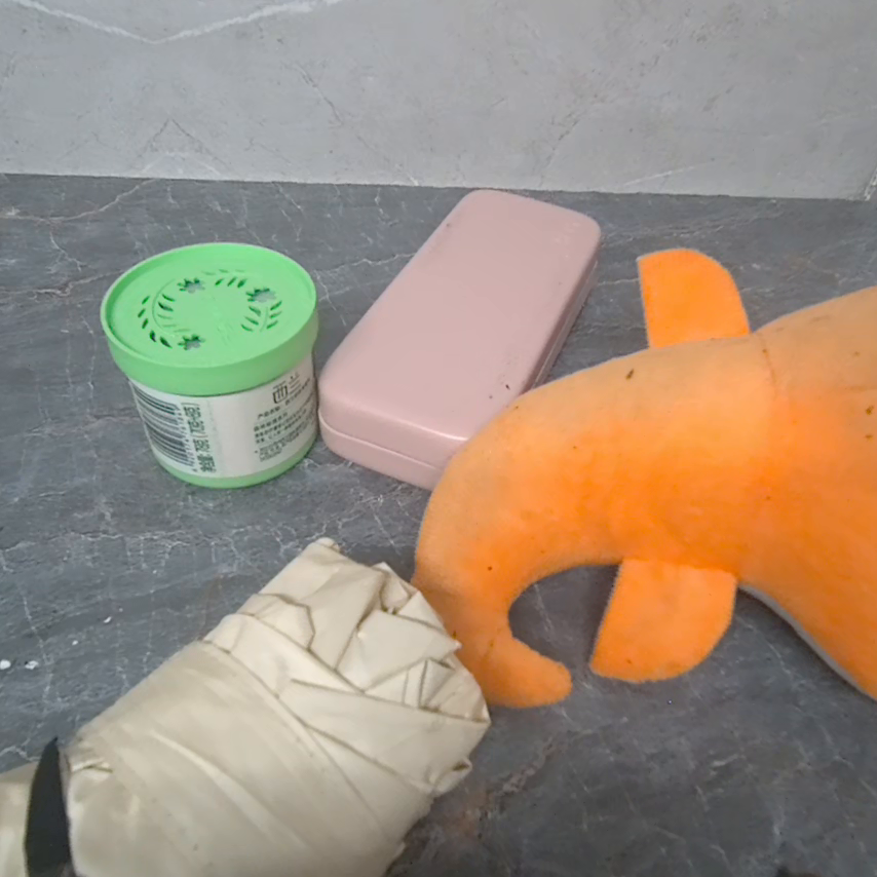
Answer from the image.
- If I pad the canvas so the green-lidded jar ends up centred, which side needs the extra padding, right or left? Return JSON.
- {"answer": "left"}
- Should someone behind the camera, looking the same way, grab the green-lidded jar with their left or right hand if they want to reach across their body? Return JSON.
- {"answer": "right"}
